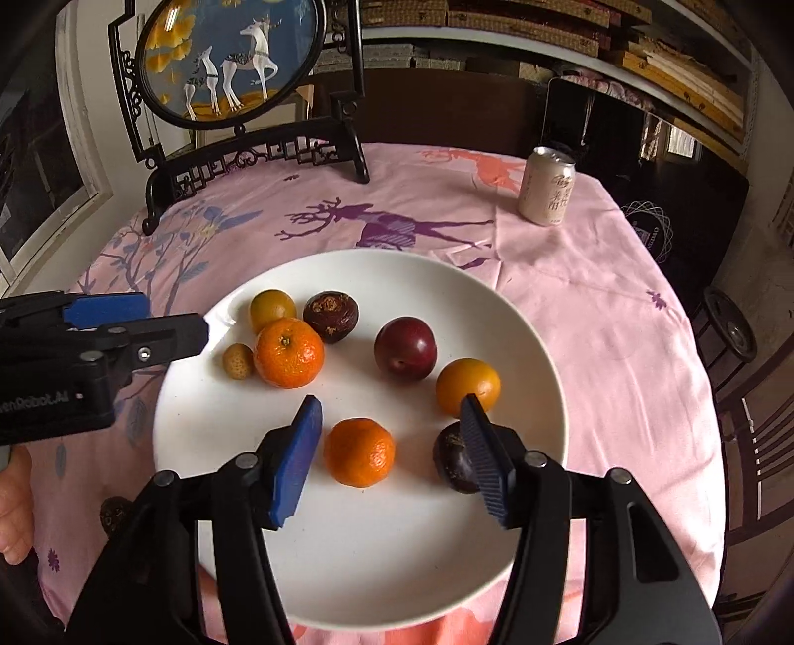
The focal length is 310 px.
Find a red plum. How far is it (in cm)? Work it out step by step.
Pixel: (405, 349)
Edge pixels: (405, 316), (405, 382)
Apparent size = 382 - 316 = 66 px
Real size ≈ 3.9 cm
Distance from the camera = focal length × real size / apparent size = 310 × 3.9 / 66 = 18.3 cm
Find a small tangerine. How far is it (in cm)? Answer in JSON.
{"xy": [360, 452], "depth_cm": 13.8}
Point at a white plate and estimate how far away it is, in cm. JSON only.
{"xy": [516, 320], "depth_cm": 19.3}
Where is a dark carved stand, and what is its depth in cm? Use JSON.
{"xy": [248, 149], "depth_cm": 39.2}
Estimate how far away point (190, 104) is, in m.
0.296
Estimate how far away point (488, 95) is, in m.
0.765
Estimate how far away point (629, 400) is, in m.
0.178
